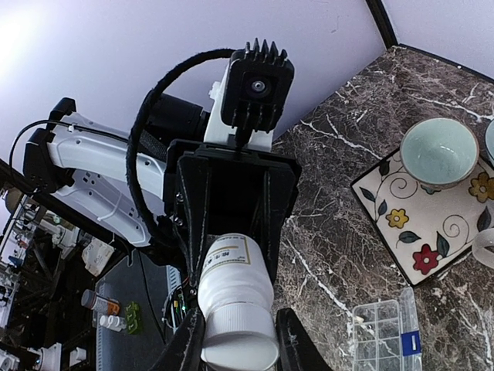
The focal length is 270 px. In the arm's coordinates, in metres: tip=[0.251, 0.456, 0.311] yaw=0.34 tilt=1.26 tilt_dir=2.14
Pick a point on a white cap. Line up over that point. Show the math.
White cap: at (241, 339)
Going straight down, the gripper lands at: (240, 320)
Offset right in the picture ≈ 0.008 m
Offset up in the picture ≈ -0.010 m
Picture right, in the arm's axes = (cos(yaw), sin(yaw)) = (cos(0.34), sin(0.34)) = (0.943, 0.333)
Picture up, in the arm's axes = (-sin(yaw), cos(yaw)) = (-0.333, 0.943)
Move = offset right · picture right + offset up · picture up = 0.008 · (0.943, 0.333) + (-0.010) · (-0.333, 0.943) = (0.011, -0.007) m
Target = tip + move = (0.251, 0.456) + (0.011, -0.007) = (0.262, 0.449) m
Length of the move = √(0.011² + (-0.007)²) = 0.013 m
Already lined up (within 0.02 m)? 0.013 < 0.02, so yes
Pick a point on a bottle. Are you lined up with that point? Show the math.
Bottle: at (235, 294)
Going straight down, the gripper lands at: (240, 320)
Offset right in the picture ≈ 0.004 m
Offset up in the picture ≈ 0.008 m
Picture right, in the arm's axes = (cos(yaw), sin(yaw)) = (cos(0.34), sin(0.34)) = (0.943, 0.333)
Picture up, in the arm's axes = (-sin(yaw), cos(yaw)) = (-0.333, 0.943)
Move = offset right · picture right + offset up · picture up = 0.004 · (0.943, 0.333) + 0.008 · (-0.333, 0.943) = (0.001, 0.009) m
Target = tip + move = (0.251, 0.456) + (0.001, 0.009) = (0.252, 0.465) m
Length of the move = √(0.001² + 0.009²) = 0.009 m
Lined up (within 0.02 m)? 0.009 < 0.02, so yes
